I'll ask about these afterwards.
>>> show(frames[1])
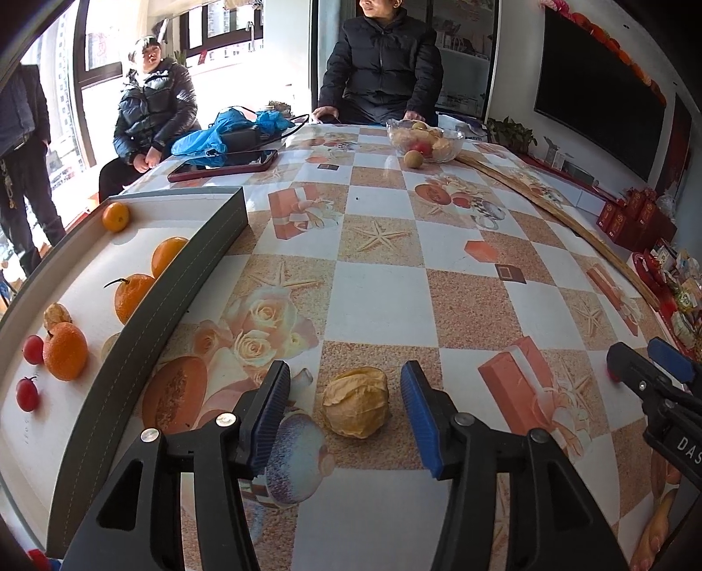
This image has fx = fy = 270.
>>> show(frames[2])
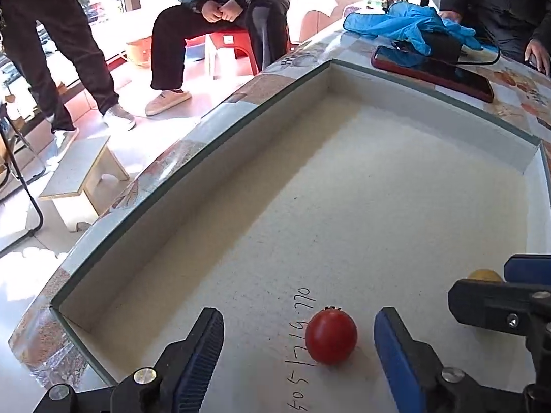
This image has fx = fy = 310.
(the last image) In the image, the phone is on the right.
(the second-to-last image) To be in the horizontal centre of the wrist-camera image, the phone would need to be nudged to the right.
